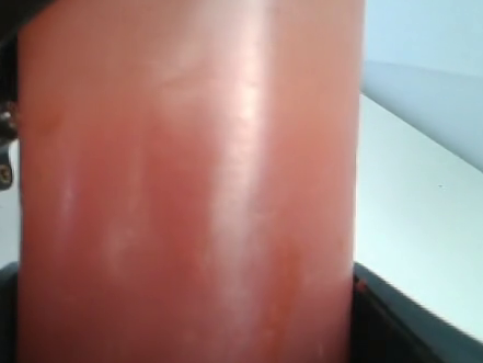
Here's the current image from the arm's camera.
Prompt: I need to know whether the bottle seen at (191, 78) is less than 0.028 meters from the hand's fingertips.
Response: No

